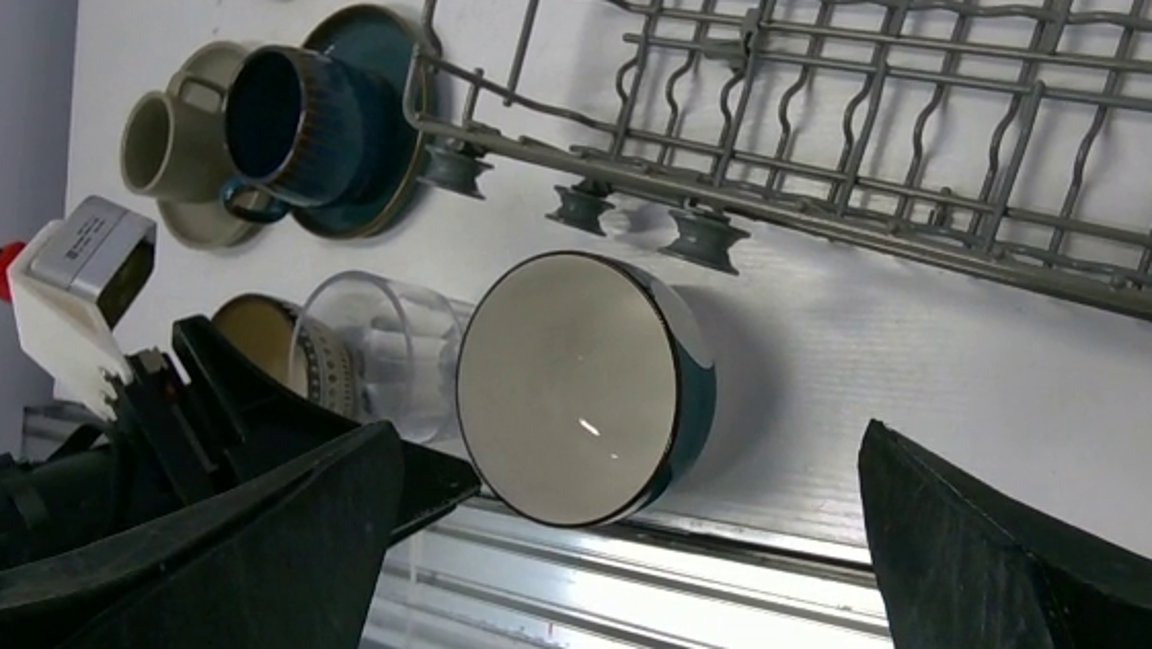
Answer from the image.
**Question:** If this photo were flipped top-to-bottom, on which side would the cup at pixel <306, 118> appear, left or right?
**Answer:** left

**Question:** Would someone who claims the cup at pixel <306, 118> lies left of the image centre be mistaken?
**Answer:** no

